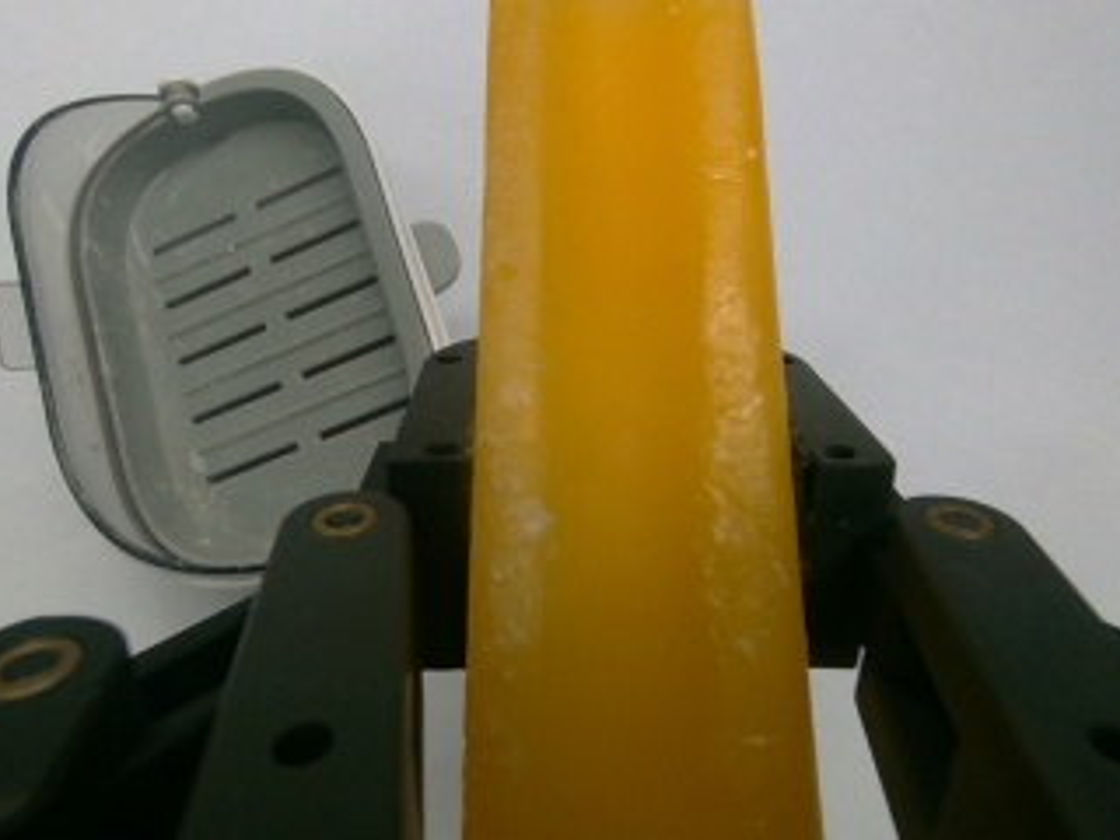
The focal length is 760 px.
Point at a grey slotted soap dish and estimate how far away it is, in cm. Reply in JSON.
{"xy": [229, 351], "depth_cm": 19.2}
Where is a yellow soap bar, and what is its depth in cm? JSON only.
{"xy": [624, 421], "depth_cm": 7.6}
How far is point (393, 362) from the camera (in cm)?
18.4
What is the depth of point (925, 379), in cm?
23.8
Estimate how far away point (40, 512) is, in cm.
20.9
